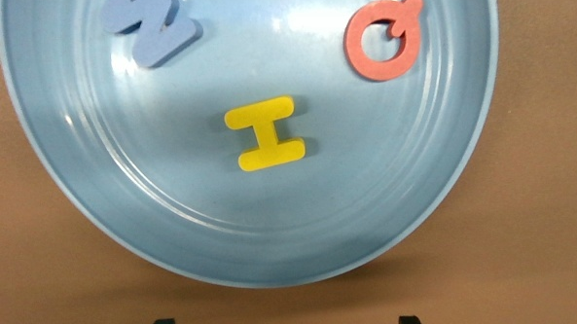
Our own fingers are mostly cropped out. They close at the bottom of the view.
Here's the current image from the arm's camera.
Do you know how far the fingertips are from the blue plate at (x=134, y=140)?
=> 111 mm
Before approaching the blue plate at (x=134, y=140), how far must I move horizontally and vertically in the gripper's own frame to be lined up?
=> left: 74 mm and up: 79 mm
